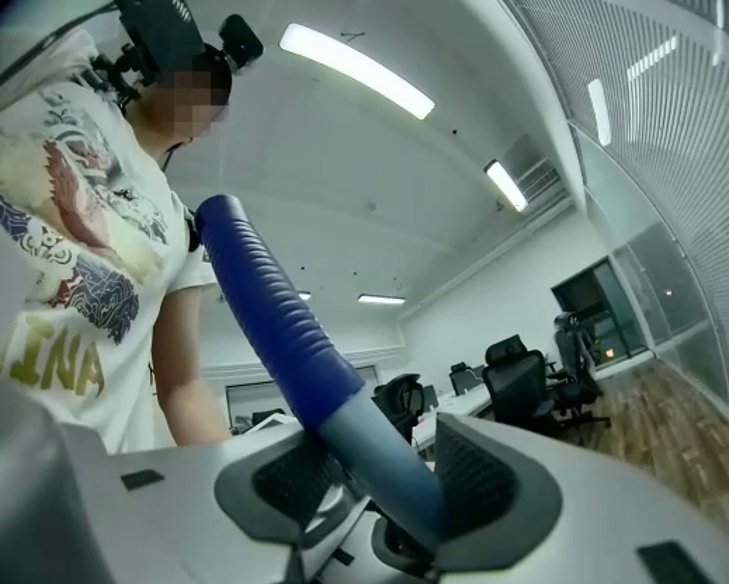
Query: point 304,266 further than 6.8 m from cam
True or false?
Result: false
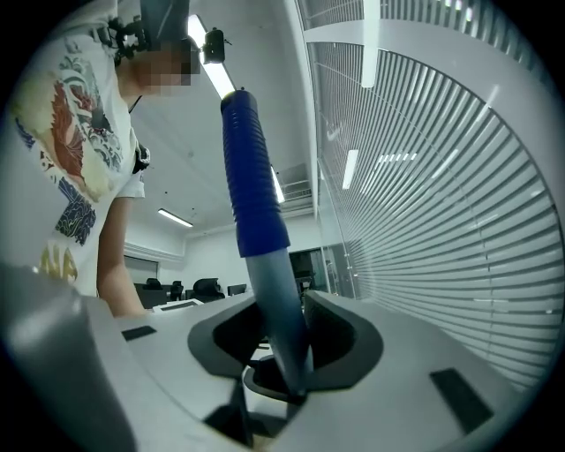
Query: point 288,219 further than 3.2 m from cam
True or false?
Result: true
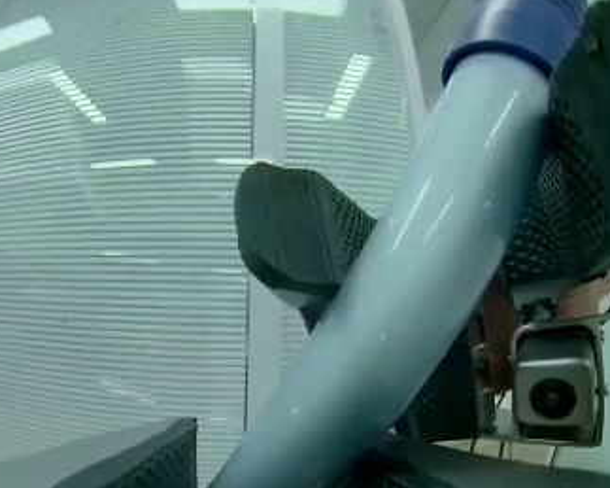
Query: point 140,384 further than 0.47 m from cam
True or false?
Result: true
